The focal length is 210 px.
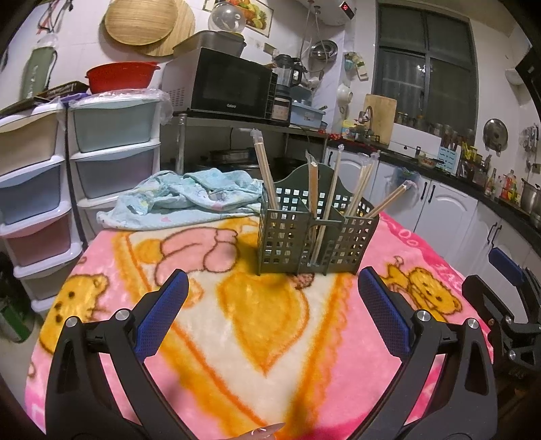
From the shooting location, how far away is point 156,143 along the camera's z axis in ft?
2.027

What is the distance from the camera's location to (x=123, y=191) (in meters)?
0.597

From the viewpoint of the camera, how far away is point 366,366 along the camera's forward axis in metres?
0.170

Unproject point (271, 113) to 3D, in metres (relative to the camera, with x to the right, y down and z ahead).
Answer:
(0.005, -0.517, 0.974)

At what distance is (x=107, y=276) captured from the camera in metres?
0.229

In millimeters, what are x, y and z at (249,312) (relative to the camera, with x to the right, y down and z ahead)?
(-26, 118, 235)

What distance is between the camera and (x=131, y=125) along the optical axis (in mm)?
513

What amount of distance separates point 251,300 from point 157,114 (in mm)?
690

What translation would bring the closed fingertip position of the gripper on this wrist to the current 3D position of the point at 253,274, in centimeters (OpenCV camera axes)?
(-2.5, 5.2, 17.2)

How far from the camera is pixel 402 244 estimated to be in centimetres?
44.6

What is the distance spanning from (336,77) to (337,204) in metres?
1.753

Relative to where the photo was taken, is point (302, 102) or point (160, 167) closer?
point (160, 167)

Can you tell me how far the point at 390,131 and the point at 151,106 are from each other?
6.178ft

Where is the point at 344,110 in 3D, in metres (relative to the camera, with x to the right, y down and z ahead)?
(0.719, -1.030, 1.763)

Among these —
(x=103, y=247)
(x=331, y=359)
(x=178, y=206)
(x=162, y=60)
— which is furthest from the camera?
(x=162, y=60)

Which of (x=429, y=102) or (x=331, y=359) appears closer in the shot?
(x=331, y=359)

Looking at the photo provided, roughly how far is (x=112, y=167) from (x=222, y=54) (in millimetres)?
575

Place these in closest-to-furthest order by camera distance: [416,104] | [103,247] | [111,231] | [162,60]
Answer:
[103,247], [111,231], [162,60], [416,104]

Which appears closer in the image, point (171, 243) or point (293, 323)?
point (293, 323)

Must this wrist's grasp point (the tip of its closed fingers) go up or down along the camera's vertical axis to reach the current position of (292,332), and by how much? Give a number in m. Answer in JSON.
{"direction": "down", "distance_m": 0.101}

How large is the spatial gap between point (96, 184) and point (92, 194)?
36 mm

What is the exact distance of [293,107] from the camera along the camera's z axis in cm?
114.2

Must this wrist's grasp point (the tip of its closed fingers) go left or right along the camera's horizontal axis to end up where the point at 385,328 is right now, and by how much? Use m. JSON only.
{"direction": "right", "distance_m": 0.051}

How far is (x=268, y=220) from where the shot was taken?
0.270 metres

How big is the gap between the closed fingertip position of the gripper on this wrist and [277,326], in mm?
132

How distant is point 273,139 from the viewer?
1582 mm

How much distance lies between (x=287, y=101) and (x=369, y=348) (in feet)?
3.713
